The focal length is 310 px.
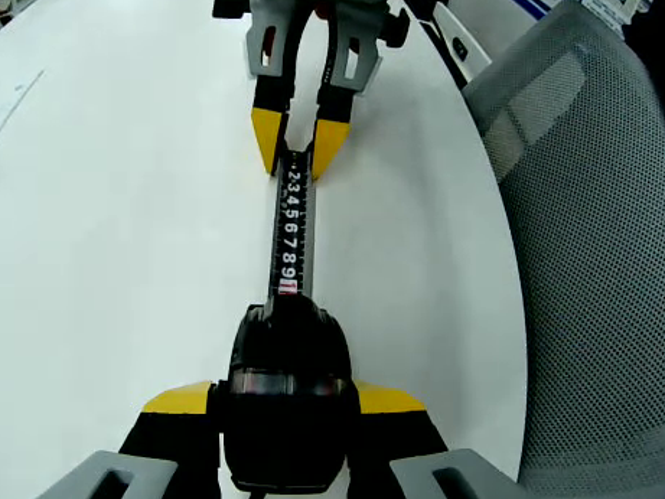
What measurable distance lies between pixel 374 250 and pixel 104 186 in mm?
213

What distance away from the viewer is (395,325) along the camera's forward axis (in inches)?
7.47

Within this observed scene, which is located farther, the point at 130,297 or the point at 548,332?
the point at 548,332

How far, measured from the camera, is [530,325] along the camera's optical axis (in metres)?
0.233

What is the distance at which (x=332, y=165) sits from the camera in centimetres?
22.9

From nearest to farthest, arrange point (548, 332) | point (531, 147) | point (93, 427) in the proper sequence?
point (93, 427)
point (548, 332)
point (531, 147)

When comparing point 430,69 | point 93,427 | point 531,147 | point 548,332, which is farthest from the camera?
point 430,69

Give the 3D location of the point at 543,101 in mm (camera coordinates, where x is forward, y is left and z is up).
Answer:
(242, -230, 151)

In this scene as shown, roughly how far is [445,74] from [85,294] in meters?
0.430

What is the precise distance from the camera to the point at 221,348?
0.166 m

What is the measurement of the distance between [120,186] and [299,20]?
179 mm

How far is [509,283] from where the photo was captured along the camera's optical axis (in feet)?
0.713

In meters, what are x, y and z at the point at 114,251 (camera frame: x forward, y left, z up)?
(0.174, 0.149, -0.003)

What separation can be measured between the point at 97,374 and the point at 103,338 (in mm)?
25

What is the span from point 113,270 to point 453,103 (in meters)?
0.358

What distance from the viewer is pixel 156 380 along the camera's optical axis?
0.492ft

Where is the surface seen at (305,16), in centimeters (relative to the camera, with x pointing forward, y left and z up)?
(15.8, 1.3, 15.2)

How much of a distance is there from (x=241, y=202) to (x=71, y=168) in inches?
6.68

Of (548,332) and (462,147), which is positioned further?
(462,147)

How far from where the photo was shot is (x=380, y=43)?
1.062 feet

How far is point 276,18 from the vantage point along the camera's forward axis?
151 mm

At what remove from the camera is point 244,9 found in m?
0.165

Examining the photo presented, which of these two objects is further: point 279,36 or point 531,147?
point 531,147
